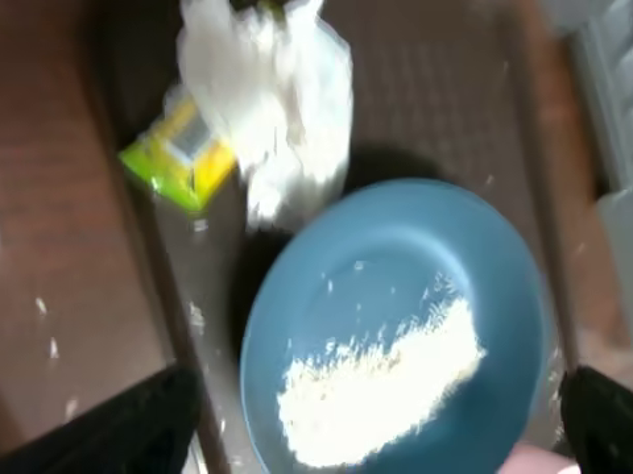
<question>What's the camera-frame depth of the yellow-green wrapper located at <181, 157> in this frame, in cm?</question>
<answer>21.4 centimeters</answer>
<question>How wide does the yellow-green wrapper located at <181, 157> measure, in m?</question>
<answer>0.044 meters</answer>
